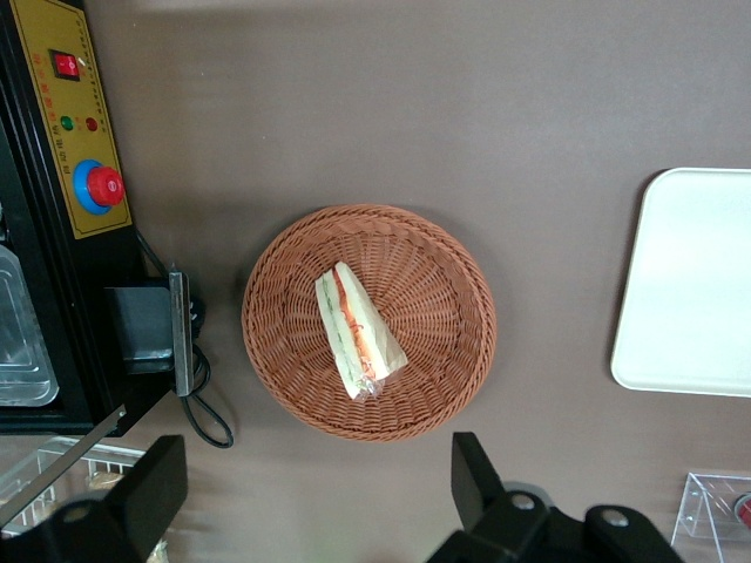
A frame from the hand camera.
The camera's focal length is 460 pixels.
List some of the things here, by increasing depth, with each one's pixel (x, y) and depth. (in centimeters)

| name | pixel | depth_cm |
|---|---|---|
| black and yellow machine | [68, 235] | 46.2 |
| wrapped sandwich | [364, 347] | 47.2 |
| clear plastic lid | [27, 379] | 52.1 |
| white tray | [684, 325] | 53.5 |
| brown wicker basket | [433, 296] | 54.4 |
| clear plastic box | [708, 529] | 61.8 |
| clear plastic box | [110, 459] | 66.8 |

